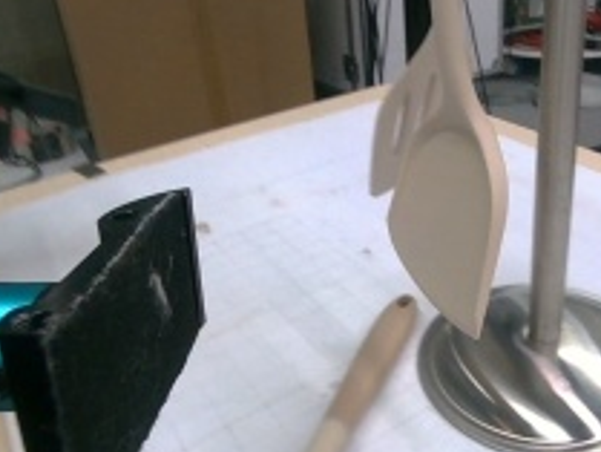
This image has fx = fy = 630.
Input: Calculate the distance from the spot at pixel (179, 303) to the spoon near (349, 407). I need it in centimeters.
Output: 25.6 cm
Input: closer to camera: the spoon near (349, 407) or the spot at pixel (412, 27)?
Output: the spoon near (349, 407)
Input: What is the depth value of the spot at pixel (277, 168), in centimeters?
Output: 65.5 cm
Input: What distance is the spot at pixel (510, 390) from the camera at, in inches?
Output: 13.2 in
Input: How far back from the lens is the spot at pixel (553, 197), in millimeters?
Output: 306 mm
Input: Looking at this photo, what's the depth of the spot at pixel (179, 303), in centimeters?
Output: 9.2 cm
